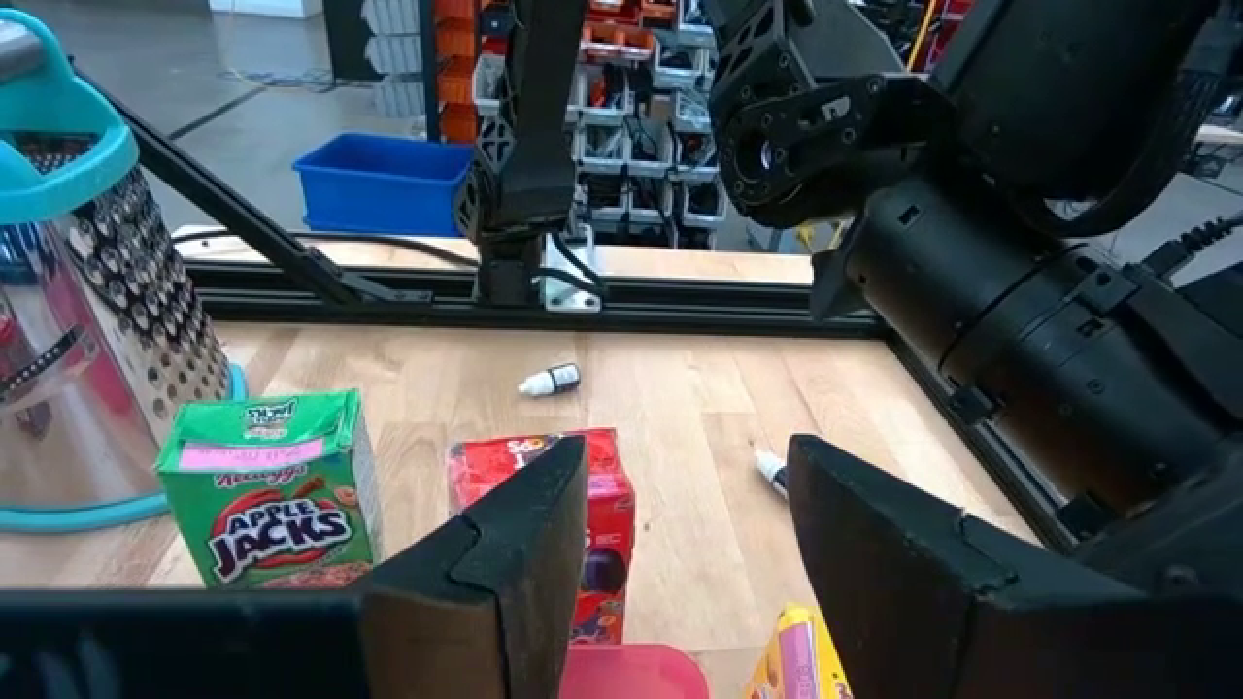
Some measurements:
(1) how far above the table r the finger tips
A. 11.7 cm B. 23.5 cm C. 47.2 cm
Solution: B. 23.5 cm
